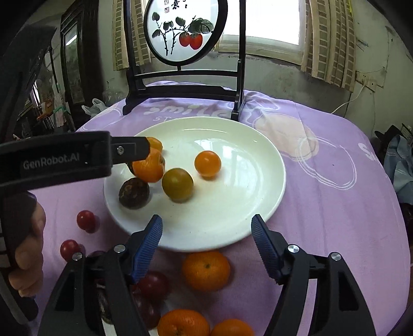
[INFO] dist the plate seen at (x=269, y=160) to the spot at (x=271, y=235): 0.156 m
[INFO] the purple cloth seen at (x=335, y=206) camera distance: 0.179 m
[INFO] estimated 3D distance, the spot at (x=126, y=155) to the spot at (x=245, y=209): 0.142 m
